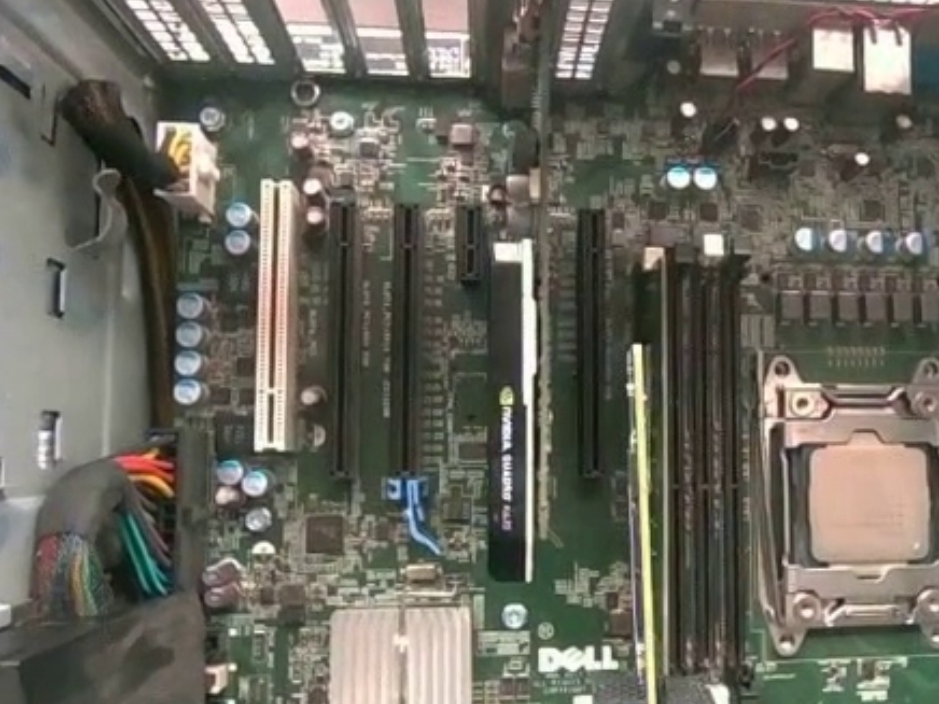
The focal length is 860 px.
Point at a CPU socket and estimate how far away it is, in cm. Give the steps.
Position in the image: (860, 524)
Endpoints: (851, 385), (866, 624)
Apparent size = √((866 − 851)² + (624 − 385)²) = 239 px
True size ≈ 8.2 cm
Distance = focal length × true size ÷ apparent size = 860 × 8.2 ÷ 239 = 29.5 cm
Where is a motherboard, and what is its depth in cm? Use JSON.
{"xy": [429, 578], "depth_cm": 27.8}
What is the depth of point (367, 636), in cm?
27.0
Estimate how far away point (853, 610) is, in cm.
29.3
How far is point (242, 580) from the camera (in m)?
0.272
